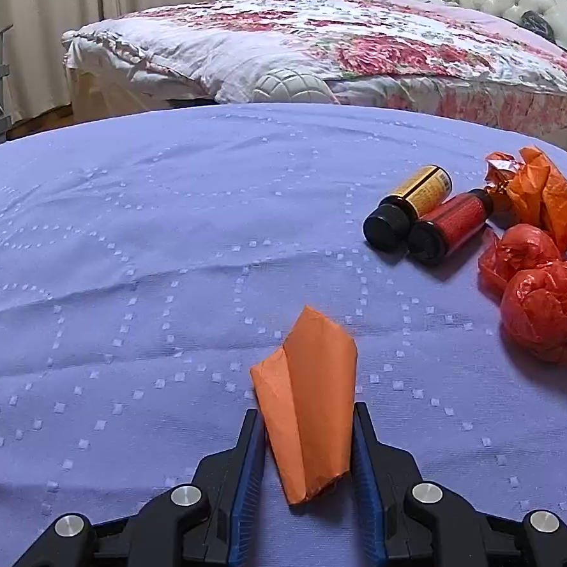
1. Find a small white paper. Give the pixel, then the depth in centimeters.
I can't answer that: there isn't a small white paper in the photo.
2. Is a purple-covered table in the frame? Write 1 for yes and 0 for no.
1
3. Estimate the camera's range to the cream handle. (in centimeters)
This image doesn't seem to have a cream handle in it.
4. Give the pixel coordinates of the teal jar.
I can't tell, because I don't see any teal jar.
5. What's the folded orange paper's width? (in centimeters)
Approx. 2.9 centimeters.
